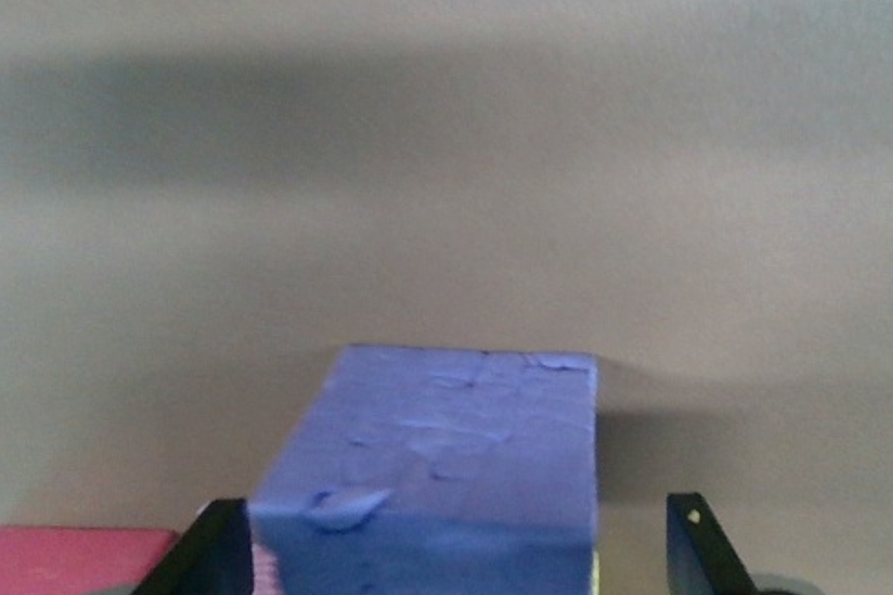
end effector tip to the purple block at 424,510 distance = 0.044 meters
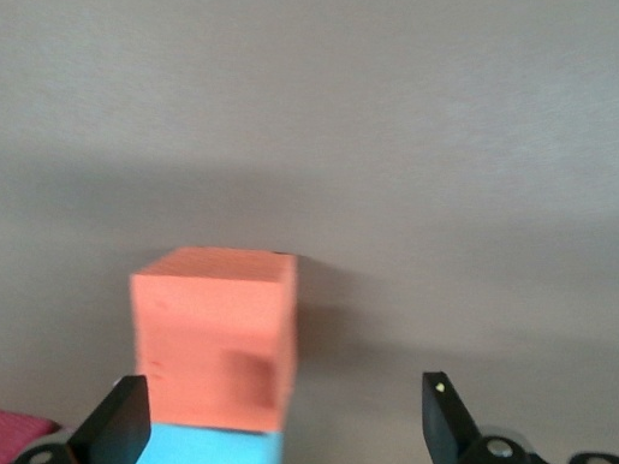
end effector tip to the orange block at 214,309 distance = 0.037 meters
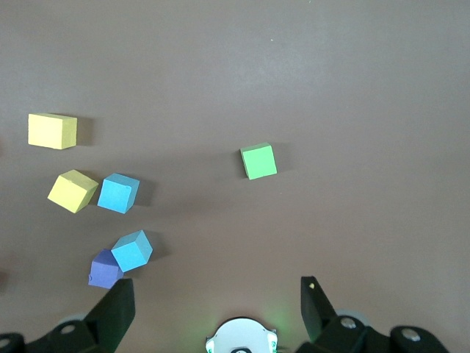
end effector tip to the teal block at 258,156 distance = 0.424 meters
